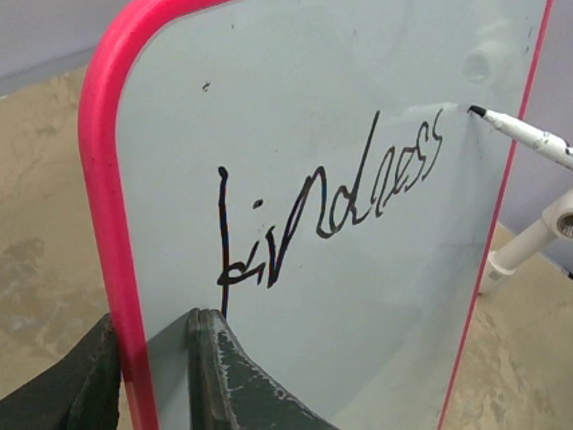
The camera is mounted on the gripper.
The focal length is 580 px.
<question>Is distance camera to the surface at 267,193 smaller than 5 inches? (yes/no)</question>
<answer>No</answer>
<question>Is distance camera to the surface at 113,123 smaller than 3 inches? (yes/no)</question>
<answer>No</answer>
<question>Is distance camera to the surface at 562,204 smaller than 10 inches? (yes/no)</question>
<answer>No</answer>
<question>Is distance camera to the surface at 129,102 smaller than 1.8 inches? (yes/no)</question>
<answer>No</answer>
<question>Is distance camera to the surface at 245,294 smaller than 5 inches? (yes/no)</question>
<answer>No</answer>
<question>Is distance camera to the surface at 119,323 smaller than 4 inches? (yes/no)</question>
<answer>No</answer>
